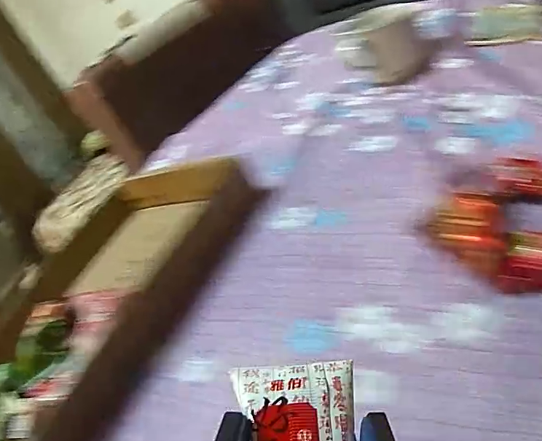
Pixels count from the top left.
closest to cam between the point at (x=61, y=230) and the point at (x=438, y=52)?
The point at (x=438, y=52)
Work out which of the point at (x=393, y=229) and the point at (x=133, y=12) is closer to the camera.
The point at (x=393, y=229)
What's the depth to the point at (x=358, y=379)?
Roughly 0.181 m
